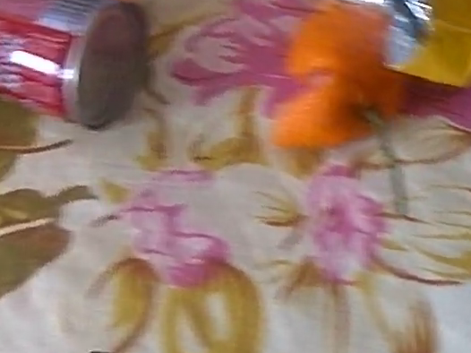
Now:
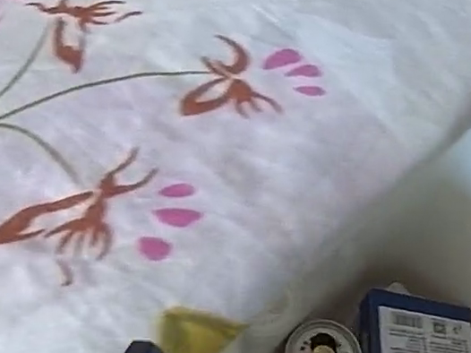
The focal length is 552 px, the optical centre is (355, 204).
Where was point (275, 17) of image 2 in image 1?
out of view
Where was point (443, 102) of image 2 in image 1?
out of view
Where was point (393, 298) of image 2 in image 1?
out of view
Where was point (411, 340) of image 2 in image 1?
out of view
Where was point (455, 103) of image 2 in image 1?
out of view
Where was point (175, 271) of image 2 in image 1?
out of view
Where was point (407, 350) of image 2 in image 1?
out of view
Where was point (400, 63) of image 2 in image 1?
out of view
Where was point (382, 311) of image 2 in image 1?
out of view
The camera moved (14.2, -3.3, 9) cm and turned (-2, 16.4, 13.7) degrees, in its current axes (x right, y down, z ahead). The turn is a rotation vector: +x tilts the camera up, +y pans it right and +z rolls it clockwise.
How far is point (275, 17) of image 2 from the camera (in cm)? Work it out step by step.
In image 1: out of view, so can't triangulate
Depth by eye ~ 19.9 cm
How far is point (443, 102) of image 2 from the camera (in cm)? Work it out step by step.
In image 1: out of view, so can't triangulate
Depth by eye ~ 19.6 cm
